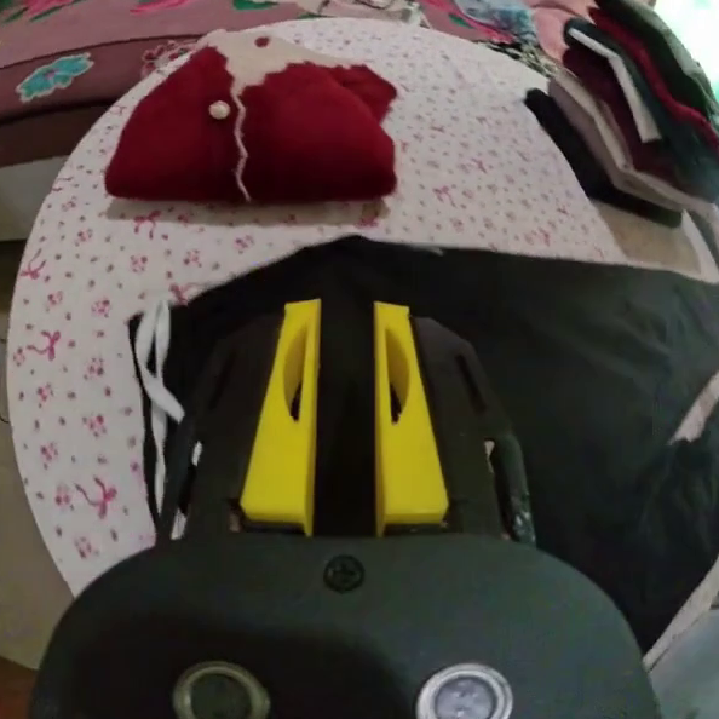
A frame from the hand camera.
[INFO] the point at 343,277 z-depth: 9.5 in
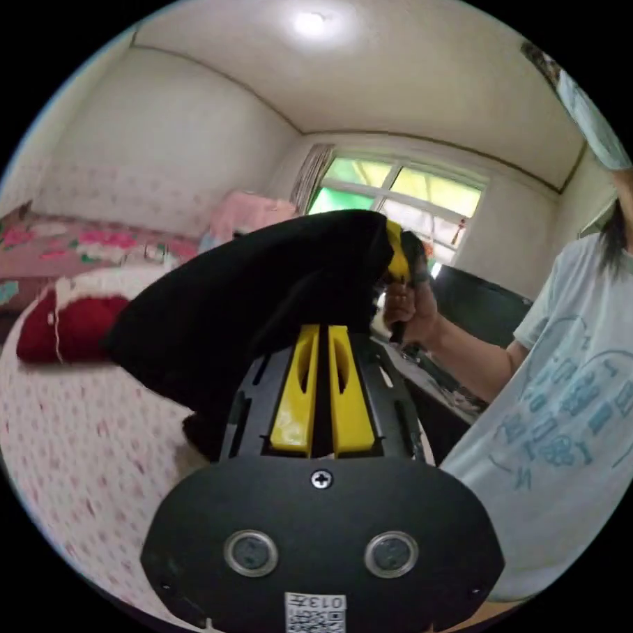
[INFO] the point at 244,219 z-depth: 71.1 in
